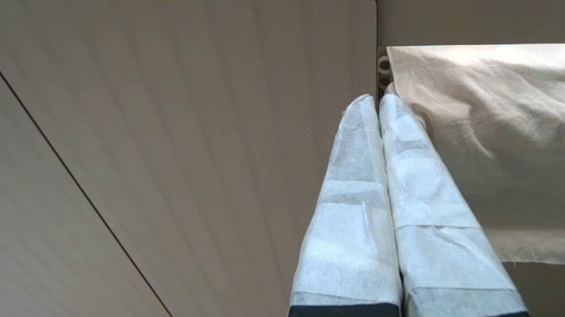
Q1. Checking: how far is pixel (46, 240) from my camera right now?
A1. 78.6cm

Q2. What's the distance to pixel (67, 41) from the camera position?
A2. 47.0cm

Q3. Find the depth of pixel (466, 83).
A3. 66.6cm

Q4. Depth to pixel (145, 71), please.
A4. 48.3cm

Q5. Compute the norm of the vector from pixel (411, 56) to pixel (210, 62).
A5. 38.8cm

